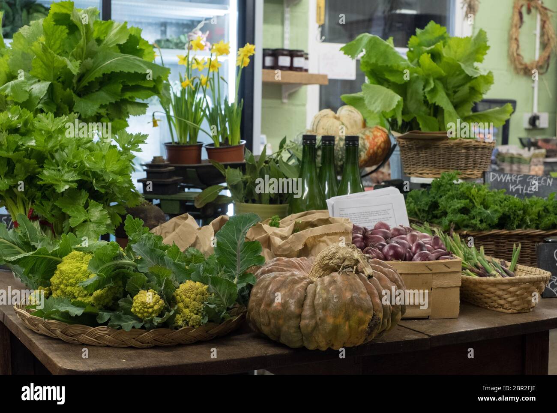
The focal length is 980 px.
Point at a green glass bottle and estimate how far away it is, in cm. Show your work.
Position in the image: (308, 180)
Edges: (306, 210), (309, 135)
Span in the image = √((309 - 306)² + (210 - 135)²) = 75 px
Physical span ≈ 21.7 cm
Depth = focal length · physical span / span in the image = 980 · 21.7 / 75 = 283.5 cm
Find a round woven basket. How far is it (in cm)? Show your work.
Position in the image: (127, 336)
Edges: (25, 325), (237, 327)
Span in the image = √((237 - 25)² + (327 - 325)²) = 212 px
Physical span ≈ 45.7 cm
Depth = focal length · physical span / span in the image = 980 · 45.7 / 212 = 211.3 cm
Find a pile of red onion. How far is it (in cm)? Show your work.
Position in the image: (399, 243)
Edges: (352, 236), (451, 252)
Span in the image = √((451 - 352)² + (252 - 236)²) = 100 px
Physical span ≈ 24.8 cm
Depth = focal length · physical span / span in the image = 980 · 24.8 / 100 = 243.0 cm
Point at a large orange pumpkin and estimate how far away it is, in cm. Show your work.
Position in the image: (324, 300)
Edges: (248, 305), (404, 288)
Span in the image = √((404 - 248)² + (305 - 288)²) = 157 px
Physical span ≈ 33.7 cm
Depth = focal length · physical span / span in the image = 980 · 33.7 / 157 = 210.4 cm
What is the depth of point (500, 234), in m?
2.810
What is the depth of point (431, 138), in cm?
334.3
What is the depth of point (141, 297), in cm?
208.0
